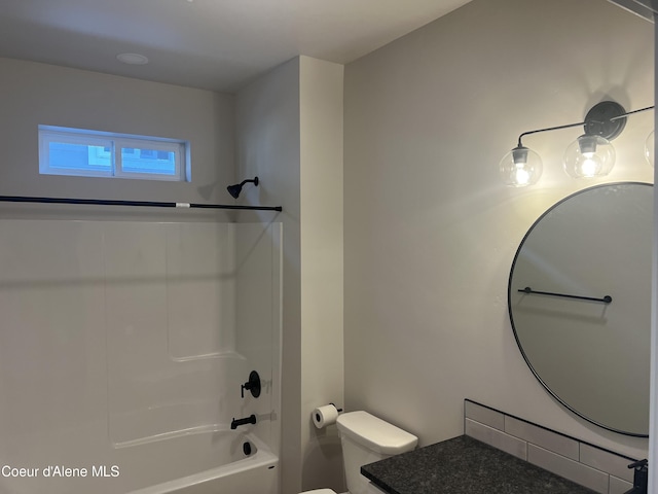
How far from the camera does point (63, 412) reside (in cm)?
270

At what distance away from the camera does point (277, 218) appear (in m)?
2.64

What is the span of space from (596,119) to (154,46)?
1983 millimetres

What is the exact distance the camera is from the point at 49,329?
2660 millimetres

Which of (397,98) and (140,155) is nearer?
(397,98)

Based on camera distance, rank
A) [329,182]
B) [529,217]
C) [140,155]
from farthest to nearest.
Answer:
[140,155], [329,182], [529,217]

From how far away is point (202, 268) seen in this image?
3111 millimetres

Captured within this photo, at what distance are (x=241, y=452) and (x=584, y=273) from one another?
2.30m

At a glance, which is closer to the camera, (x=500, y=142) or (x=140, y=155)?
(x=500, y=142)

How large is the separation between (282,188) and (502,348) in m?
1.41

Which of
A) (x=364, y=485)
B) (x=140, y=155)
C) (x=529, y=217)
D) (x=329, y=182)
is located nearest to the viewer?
(x=529, y=217)

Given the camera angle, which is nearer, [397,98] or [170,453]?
[397,98]

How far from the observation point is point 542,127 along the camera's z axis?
1630 millimetres

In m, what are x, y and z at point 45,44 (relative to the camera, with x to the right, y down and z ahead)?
(-1.38, -0.98, 2.32)

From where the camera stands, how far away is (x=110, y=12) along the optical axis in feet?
6.42

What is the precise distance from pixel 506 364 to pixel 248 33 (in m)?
1.78

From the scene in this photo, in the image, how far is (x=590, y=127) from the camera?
1459mm

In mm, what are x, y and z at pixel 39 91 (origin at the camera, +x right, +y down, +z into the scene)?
(-1585, -853, 2609)

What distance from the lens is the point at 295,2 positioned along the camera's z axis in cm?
186

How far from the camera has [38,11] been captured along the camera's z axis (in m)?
1.95

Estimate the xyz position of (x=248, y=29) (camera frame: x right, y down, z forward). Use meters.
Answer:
(-0.36, -0.97, 2.12)

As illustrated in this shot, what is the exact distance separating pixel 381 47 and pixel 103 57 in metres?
1.45

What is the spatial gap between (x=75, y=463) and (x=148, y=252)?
1255 millimetres
